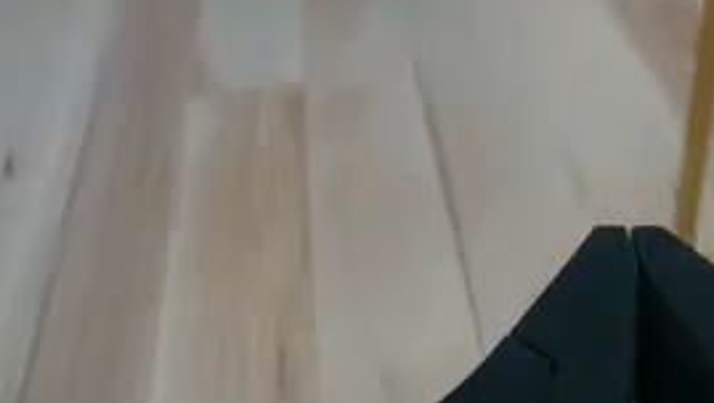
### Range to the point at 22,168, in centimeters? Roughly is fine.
34 cm

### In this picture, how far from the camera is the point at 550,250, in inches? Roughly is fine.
11 in

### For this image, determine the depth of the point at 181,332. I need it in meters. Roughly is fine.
0.27 m

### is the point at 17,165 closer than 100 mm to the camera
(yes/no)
no

